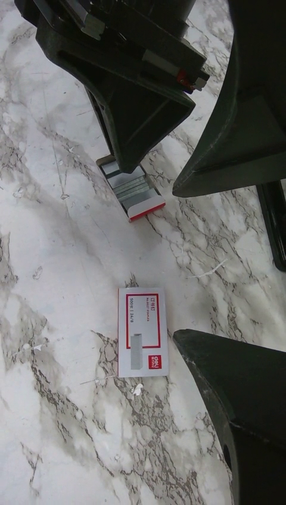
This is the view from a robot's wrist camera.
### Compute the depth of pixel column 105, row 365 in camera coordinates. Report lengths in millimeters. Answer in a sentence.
Pixel column 105, row 365 lies at roughly 204 mm from the camera.

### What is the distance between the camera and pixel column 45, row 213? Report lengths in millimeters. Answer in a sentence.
Looking through the camera, pixel column 45, row 213 is about 246 mm away.

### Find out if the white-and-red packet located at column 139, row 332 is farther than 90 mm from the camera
yes

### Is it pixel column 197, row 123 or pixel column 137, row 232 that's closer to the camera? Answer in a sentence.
Of pixel column 137, row 232 and pixel column 197, row 123, the one nearer the lens is pixel column 137, row 232.

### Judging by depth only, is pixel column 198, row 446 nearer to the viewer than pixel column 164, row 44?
no

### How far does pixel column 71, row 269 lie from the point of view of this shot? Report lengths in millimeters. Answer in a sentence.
The range from the camera to pixel column 71, row 269 is 229 mm.

